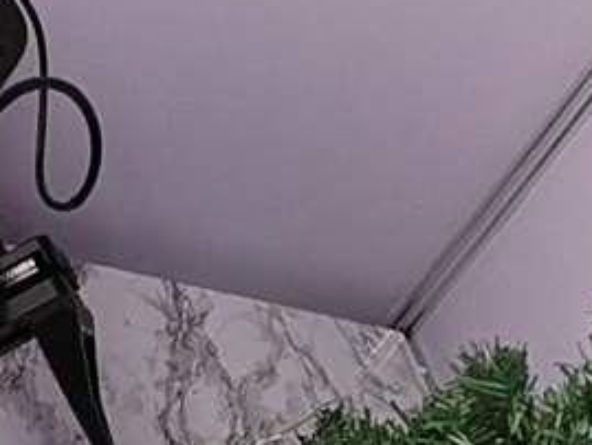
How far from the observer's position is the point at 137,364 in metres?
0.770

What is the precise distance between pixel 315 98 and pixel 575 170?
345 mm

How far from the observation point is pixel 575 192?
910mm

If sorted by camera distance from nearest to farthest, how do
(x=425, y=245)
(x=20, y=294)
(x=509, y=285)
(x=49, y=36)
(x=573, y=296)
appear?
(x=20, y=294) < (x=49, y=36) < (x=573, y=296) < (x=509, y=285) < (x=425, y=245)

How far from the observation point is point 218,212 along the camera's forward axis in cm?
91.8

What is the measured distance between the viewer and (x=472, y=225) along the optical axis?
1031 millimetres

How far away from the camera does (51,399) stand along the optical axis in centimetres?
67.3

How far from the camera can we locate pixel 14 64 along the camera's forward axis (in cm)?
27.8

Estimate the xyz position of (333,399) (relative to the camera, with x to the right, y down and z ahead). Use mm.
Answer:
(44, 209, 878)

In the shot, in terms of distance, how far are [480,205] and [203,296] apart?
0.396 metres

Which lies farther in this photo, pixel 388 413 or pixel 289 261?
pixel 289 261

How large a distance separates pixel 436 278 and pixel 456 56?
0.344 metres

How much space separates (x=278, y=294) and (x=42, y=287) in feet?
2.412

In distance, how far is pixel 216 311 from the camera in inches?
35.52

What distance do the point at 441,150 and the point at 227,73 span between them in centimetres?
29.9

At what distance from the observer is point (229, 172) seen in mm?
886

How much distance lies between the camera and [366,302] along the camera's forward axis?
3.546 ft

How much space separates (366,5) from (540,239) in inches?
14.84

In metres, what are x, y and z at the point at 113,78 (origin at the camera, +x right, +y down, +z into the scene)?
(-0.191, -0.153, 0.774)

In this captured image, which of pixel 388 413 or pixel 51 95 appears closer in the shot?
pixel 51 95

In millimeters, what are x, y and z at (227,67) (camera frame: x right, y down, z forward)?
(-74, -167, 803)

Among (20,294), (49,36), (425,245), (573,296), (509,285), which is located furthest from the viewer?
(425,245)

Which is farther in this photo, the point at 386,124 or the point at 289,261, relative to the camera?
the point at 289,261
